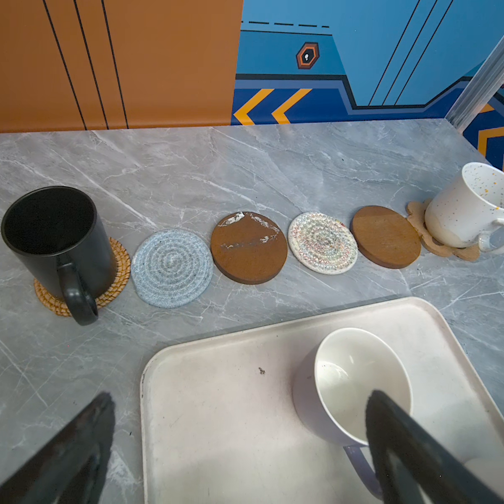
The off-center distance of the rattan coaster @ (48, 301) from the gripper centerline is 217 mm to the left.
Along the camera's viewing axis, the rattan coaster @ (48, 301) is 324 mm out.
In this image, the black cup @ (53, 233) sits on the gripper's left.
The speckled mug @ (476, 205) sits 443 mm from the gripper's fingertips.
In the pointing direction, the distance still to close between the jaws and the black cup @ (53, 233) is 237 mm.
